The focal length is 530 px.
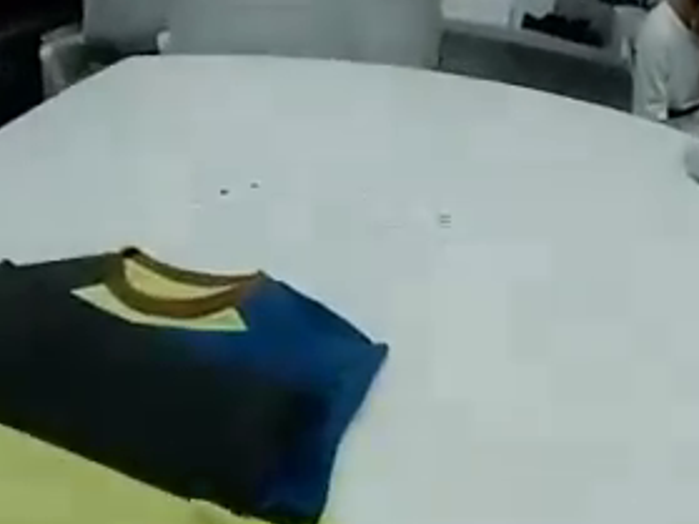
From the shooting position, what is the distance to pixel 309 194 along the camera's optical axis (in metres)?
0.550

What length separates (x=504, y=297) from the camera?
0.432 metres

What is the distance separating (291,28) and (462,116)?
6.584 ft

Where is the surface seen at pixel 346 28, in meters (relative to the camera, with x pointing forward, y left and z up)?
(2.476, -0.037, 1.160)

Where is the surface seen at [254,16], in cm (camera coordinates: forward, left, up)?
(247.6, 42.4, 126.5)

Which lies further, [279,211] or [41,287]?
[279,211]

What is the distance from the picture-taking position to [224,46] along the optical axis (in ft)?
8.397

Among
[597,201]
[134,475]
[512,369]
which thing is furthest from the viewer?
[597,201]

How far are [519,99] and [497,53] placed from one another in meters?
1.523

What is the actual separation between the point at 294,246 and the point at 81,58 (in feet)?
7.080

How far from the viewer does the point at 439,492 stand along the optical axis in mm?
281

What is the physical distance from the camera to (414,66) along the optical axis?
251.8 centimetres

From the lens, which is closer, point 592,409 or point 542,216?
point 592,409

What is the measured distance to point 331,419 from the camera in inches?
12.13

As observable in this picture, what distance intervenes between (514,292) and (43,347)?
0.379 metres

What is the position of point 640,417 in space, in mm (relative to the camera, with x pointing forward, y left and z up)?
(335, -220, -104)

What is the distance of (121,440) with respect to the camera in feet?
0.909

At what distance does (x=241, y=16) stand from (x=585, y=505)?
8.833ft

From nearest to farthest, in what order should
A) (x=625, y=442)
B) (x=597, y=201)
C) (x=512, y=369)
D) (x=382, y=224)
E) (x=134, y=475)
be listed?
1. (x=134, y=475)
2. (x=625, y=442)
3. (x=512, y=369)
4. (x=382, y=224)
5. (x=597, y=201)

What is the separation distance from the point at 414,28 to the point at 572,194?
2.110 metres

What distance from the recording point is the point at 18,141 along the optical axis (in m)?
0.671

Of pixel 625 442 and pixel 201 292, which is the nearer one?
pixel 625 442

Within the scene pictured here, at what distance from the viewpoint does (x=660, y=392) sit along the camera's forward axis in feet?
1.169
